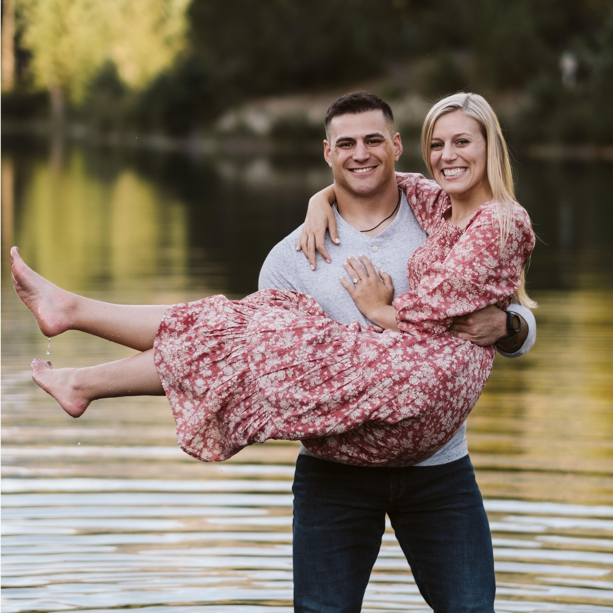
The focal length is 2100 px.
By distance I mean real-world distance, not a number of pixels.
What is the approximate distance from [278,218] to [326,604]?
2851 centimetres

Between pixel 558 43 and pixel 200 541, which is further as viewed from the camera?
pixel 558 43

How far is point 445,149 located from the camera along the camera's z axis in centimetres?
621

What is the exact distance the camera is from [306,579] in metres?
6.02

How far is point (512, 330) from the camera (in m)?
6.10

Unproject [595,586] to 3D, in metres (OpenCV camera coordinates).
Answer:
(1.09, 1.06, 7.93)

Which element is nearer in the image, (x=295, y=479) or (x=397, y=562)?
(x=295, y=479)

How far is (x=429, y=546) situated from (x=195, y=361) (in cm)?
87

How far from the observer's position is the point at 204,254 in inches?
1029

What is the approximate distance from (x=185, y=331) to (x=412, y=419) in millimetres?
746

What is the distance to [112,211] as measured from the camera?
36.8 meters

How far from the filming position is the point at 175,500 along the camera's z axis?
9852 mm

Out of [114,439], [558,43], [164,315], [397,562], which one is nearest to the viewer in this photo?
[164,315]

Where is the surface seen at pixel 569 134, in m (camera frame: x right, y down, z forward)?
(8.34, -5.47, 66.69)

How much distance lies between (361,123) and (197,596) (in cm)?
228

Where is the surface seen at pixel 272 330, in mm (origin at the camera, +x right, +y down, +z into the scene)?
(-94, 66, 5855)

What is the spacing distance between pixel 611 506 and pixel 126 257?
15906 millimetres

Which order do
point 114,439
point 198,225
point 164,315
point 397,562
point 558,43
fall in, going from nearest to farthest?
point 164,315
point 397,562
point 114,439
point 198,225
point 558,43

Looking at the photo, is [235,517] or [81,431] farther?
[81,431]

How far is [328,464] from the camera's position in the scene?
6.19 meters

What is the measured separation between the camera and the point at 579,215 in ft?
118

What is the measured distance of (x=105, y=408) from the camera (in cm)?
1328

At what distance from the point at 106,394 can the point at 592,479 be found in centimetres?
480
